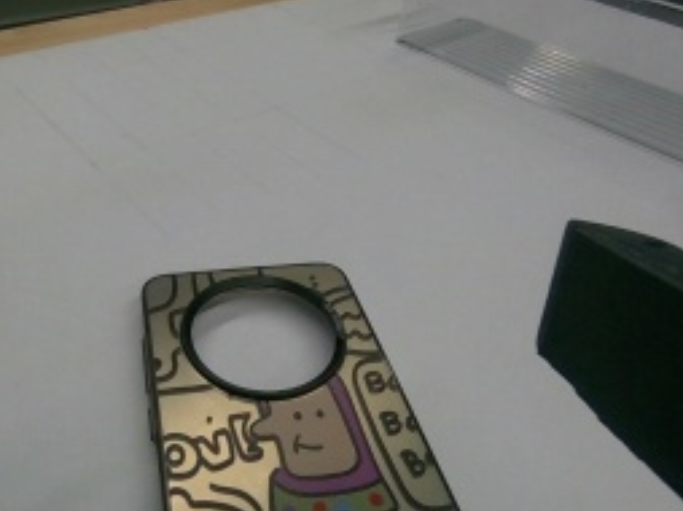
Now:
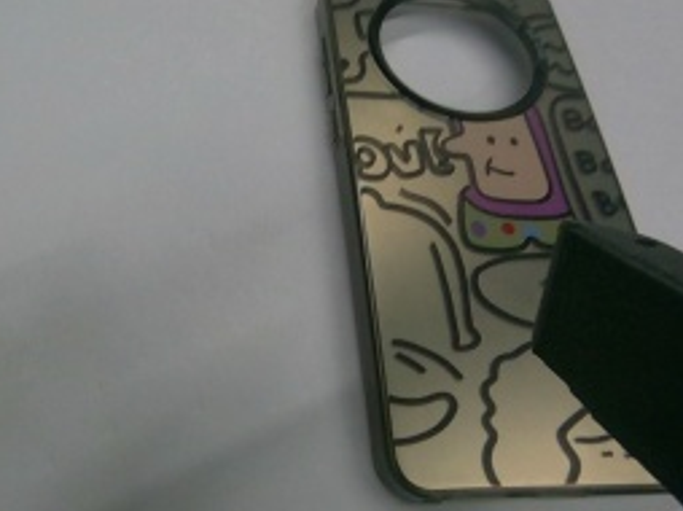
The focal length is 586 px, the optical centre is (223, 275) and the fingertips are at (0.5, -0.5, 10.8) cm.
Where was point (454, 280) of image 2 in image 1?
out of view
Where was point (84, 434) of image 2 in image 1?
out of view
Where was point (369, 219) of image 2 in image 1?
out of view
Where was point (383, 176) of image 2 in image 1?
[192, 472]
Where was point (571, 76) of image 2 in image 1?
[370, 340]
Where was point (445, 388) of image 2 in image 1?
out of view
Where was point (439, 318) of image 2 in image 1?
out of view
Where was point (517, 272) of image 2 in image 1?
out of view
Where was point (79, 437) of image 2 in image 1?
out of view
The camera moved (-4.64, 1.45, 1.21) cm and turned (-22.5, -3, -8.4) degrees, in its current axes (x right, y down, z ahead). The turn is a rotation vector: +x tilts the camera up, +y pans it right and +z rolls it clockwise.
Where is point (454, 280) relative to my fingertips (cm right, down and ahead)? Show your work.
Match in image 1: out of view, so can't triangulate
Estimated depth: about 14.8 cm
Right of the camera = (x - centre x) * depth / focal length = (454 - 223) * 14.8 / 586 = 5.8 cm
Down from the camera = (y - centre y) * depth / focal length = (280 - 275) * 14.8 / 586 = 0.1 cm
From the fingertips = (right, down, depth) - fingertips = (5.8, 0.1, 14.8) - (0.5, -0.5, 10.8) = (5.3, 0.6, 4.0) cm
Between the fingers? no
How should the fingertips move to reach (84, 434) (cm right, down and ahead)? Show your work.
Match in image 1: out of view, so can't triangulate
Estimated depth: about 13.3 cm
Right of the camera = (x - centre x) * depth / focal length = (84 - 223) * 13.3 / 586 = -3.2 cm
Down from the camera = (y - centre y) * depth / focal length = (434 - 275) * 13.3 / 586 = 3.6 cm
From the fingertips = (right, down, depth) - fingertips = (-3.2, 3.6, 13.3) - (0.5, -0.5, 10.8) = (-3.7, 4.1, 2.5) cm
Between the fingers? no
